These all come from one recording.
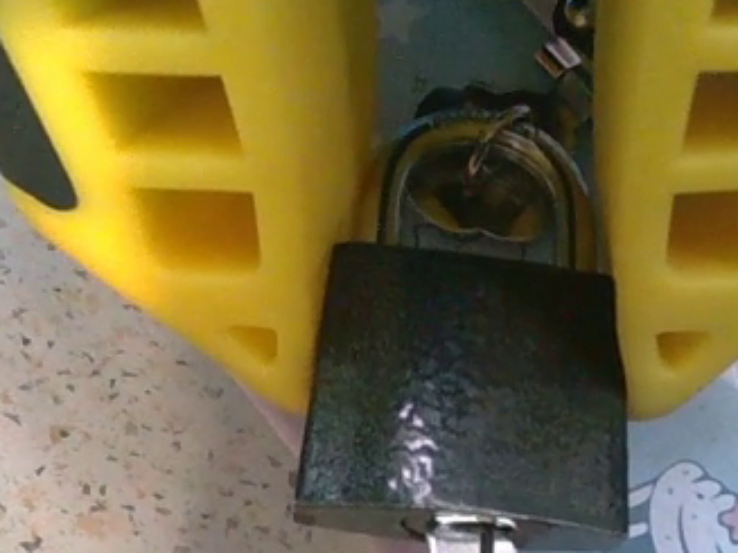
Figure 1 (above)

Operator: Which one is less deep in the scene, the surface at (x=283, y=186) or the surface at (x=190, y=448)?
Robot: The surface at (x=283, y=186)
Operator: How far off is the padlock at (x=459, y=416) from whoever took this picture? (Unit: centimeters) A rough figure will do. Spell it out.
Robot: Eight centimetres
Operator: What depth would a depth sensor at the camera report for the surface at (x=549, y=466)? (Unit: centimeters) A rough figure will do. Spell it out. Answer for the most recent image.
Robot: Eight centimetres
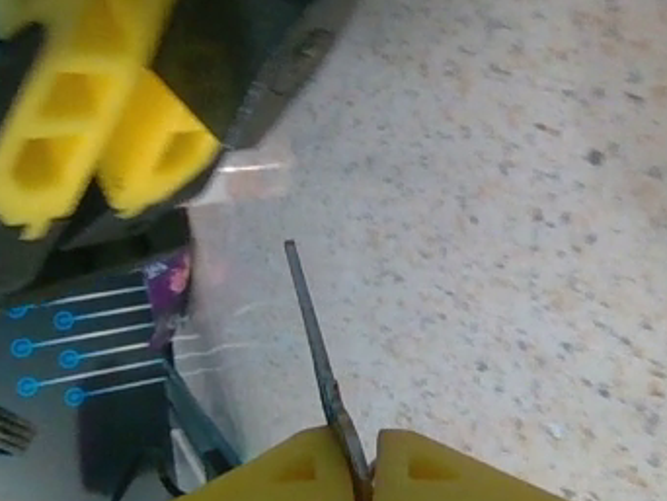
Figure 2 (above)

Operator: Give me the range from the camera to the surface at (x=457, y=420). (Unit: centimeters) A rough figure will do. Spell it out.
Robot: Twenty-one centimetres
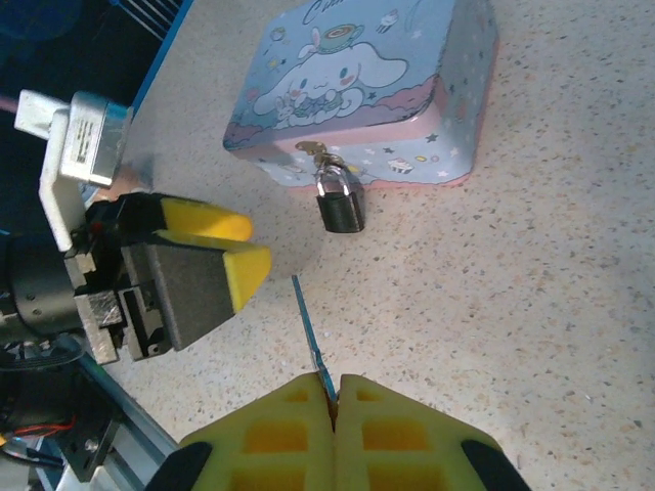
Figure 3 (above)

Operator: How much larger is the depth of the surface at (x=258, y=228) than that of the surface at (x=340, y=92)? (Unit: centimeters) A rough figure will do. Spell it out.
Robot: Twelve centimetres
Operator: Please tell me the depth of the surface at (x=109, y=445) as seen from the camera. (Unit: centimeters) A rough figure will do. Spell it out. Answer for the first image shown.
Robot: Eighteen centimetres
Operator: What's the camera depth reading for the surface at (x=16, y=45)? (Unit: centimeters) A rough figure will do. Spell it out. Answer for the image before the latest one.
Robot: Eight centimetres
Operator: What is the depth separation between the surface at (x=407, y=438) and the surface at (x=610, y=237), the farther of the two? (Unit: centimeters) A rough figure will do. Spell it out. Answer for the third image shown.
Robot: Twelve centimetres
